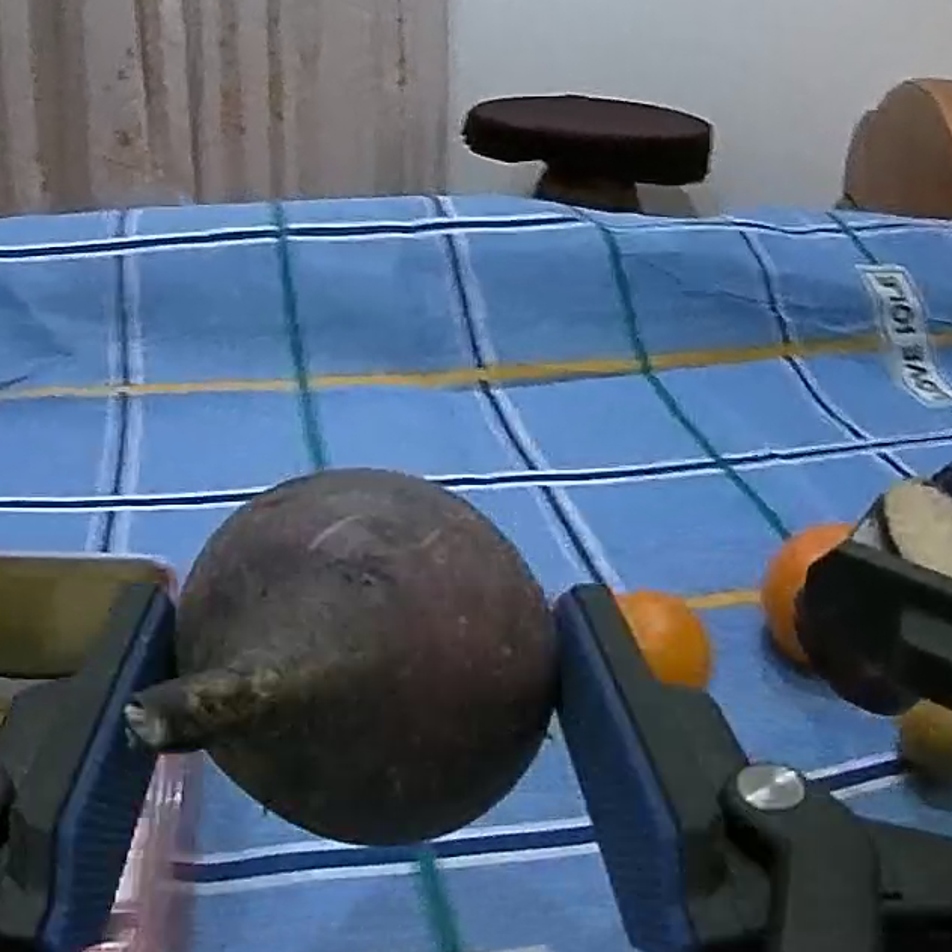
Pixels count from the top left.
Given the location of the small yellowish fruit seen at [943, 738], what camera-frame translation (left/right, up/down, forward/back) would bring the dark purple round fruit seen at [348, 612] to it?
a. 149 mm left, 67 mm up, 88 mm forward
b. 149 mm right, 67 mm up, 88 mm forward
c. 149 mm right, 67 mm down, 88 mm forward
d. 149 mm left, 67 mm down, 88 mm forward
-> c
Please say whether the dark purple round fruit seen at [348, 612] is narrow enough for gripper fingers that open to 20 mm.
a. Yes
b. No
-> b
